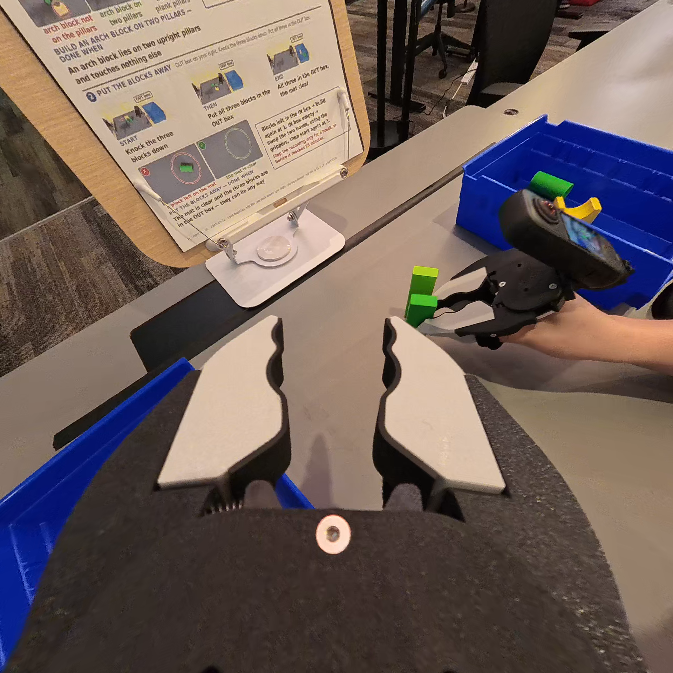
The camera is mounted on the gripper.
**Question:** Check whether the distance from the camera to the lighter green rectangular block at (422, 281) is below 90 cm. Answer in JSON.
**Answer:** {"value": true}

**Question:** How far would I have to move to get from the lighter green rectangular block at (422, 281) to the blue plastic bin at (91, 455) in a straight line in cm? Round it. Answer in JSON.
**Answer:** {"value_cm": 41}

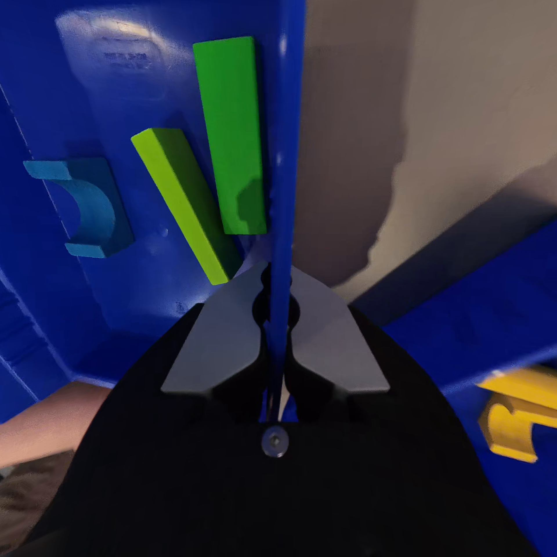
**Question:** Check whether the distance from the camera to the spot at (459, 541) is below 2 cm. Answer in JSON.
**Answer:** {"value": false}

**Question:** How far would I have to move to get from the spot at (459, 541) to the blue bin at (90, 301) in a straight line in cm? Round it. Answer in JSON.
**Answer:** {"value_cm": 28}

